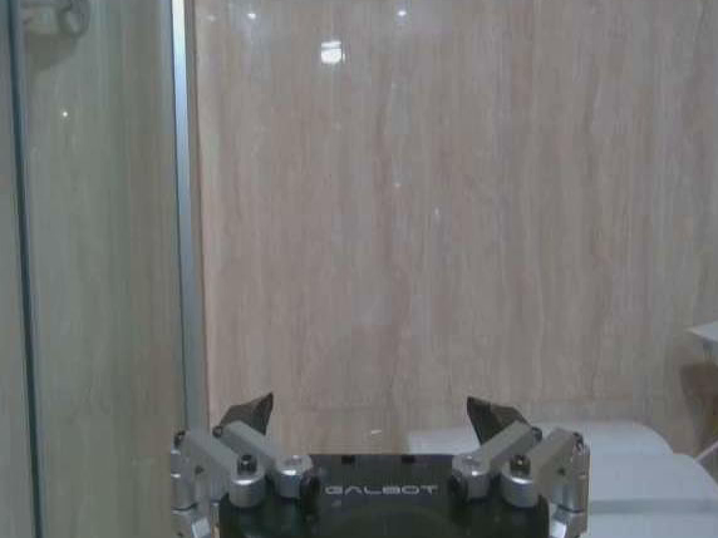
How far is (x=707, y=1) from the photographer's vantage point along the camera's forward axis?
2.578 ft

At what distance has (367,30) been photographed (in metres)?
0.777

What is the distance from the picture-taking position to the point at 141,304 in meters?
0.671

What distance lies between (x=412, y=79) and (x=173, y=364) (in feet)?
1.941

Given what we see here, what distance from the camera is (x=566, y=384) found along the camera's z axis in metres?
0.783

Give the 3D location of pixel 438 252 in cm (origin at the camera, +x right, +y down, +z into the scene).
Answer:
(14.9, -2.2, 77.7)

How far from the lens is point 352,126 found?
77.4 centimetres

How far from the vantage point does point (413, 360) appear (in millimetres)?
769

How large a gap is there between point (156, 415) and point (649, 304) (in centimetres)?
93.1

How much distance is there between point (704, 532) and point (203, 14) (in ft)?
3.061

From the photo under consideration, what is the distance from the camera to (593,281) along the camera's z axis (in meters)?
0.789

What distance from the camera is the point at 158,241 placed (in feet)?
2.271

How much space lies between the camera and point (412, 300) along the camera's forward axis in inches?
30.41

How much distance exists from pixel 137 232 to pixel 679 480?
31.61 inches

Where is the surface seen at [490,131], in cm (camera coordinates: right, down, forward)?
(24.8, -19.7, 78.5)

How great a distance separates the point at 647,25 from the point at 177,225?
925 millimetres

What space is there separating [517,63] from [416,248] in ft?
1.086

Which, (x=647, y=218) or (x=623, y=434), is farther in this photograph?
(x=647, y=218)

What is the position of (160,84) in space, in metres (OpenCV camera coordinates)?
(-0.341, -0.236, 0.694)
